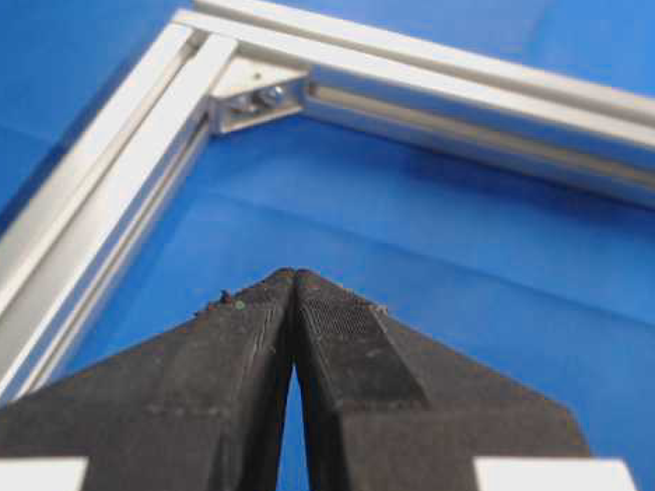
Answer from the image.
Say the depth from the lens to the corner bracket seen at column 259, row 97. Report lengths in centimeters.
34 cm.
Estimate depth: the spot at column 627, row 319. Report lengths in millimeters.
305 mm.
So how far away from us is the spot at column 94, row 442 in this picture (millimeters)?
70 mm.
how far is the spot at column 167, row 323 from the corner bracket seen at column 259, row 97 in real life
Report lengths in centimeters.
10 cm.
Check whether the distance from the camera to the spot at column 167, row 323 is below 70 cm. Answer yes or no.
Yes.
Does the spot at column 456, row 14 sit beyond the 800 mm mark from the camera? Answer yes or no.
No.
